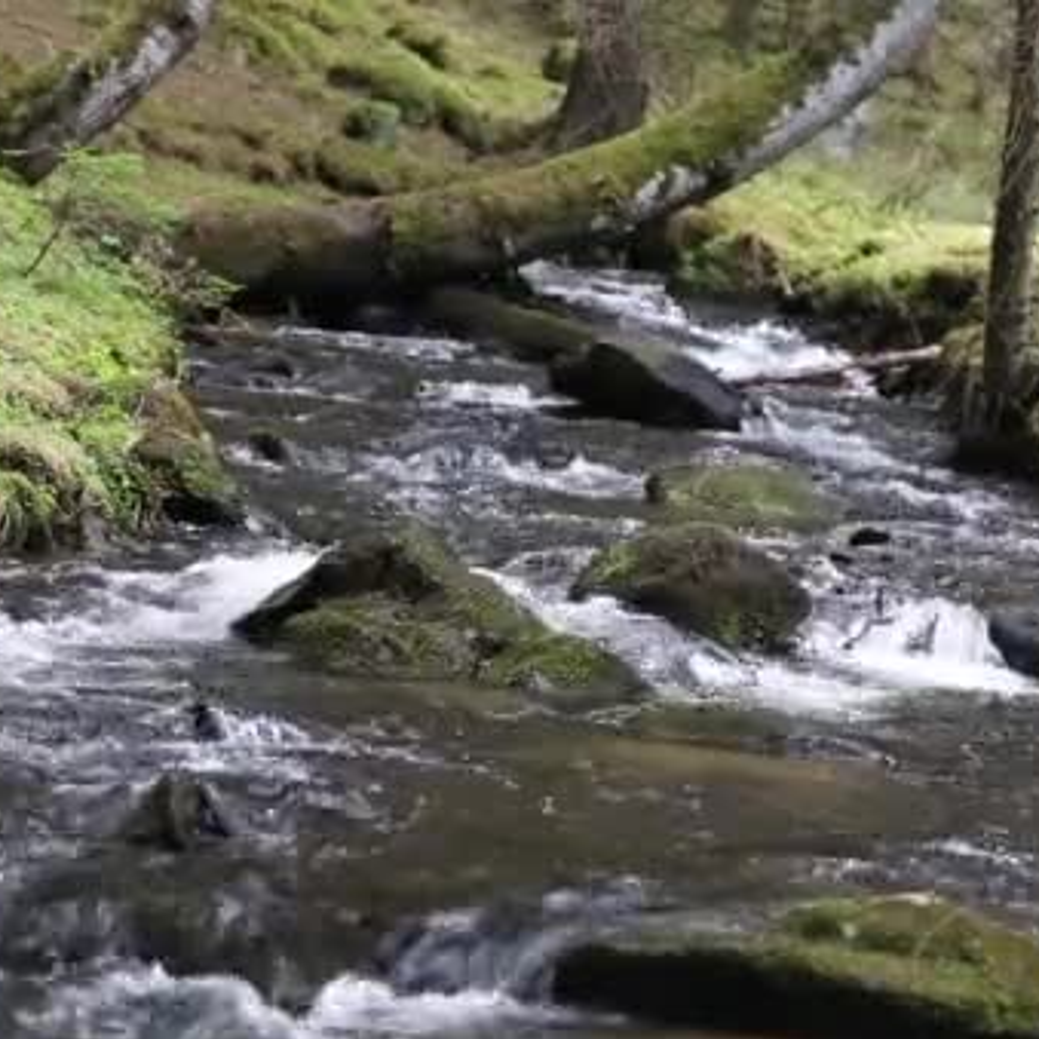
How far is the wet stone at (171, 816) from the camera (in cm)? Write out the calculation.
Edge pixels: (120, 828), (236, 828)
Actual span ~ 32.7 cm
Span in pixels = 236 - 120 = 116 px
Focal length ~ 2170 px
Depth = focal length * actual span / span in pixels = 2170 * 32.7 / 116 = 611.7 cm
